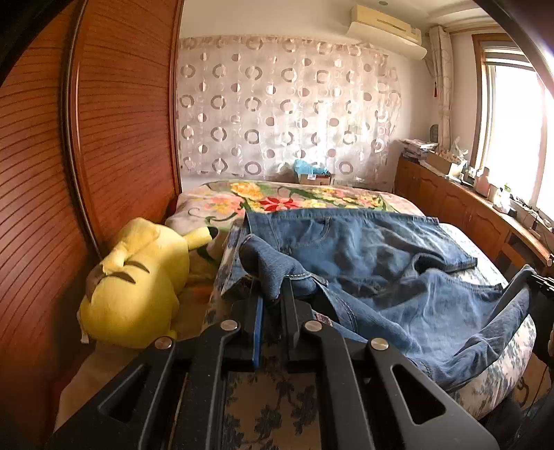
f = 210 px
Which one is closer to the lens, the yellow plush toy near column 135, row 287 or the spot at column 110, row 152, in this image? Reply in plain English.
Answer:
Looking at the yellow plush toy near column 135, row 287 and the spot at column 110, row 152, what sits nearer the lens is the yellow plush toy near column 135, row 287.
